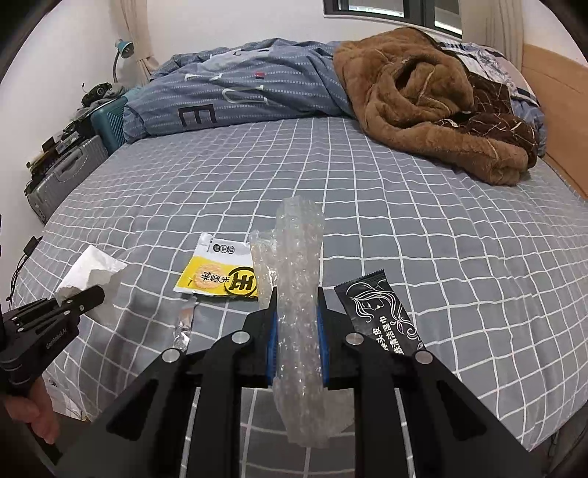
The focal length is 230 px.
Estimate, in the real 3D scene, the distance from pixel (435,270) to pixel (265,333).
24.1 cm

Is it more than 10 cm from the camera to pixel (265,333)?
no

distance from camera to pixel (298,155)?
48.2 cm

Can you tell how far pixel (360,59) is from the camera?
51.1 cm

